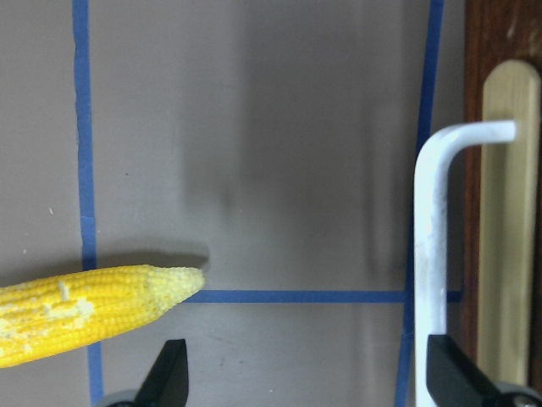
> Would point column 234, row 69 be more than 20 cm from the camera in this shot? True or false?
True.
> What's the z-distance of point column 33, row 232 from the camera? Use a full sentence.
The depth at point column 33, row 232 is 28.2 cm.
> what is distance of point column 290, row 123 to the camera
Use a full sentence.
In this image, the depth of point column 290, row 123 is roughly 28.3 cm.
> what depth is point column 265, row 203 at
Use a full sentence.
Point column 265, row 203 lies at roughly 29.2 cm from the camera.
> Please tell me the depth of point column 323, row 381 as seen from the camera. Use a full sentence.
The camera is separated from point column 323, row 381 by 31.9 cm.
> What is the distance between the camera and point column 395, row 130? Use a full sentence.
From where the picture was taken, point column 395, row 130 is about 28.9 cm away.
